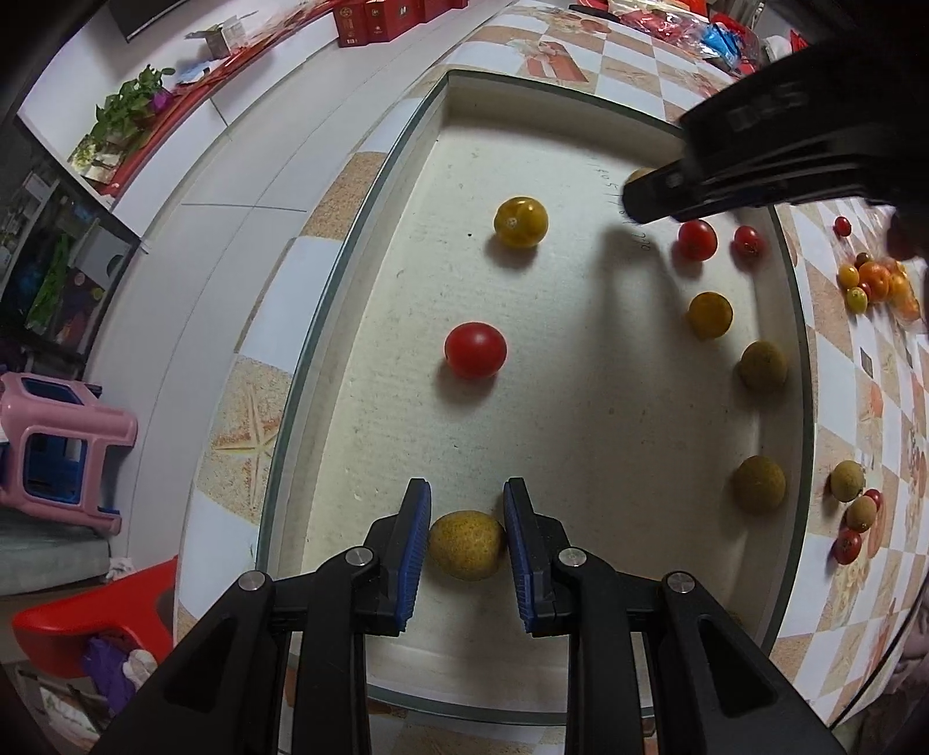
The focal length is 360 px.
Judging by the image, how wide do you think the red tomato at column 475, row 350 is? around 2.2cm
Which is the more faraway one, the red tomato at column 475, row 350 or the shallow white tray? the shallow white tray
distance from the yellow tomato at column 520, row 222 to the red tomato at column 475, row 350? around 6.0cm
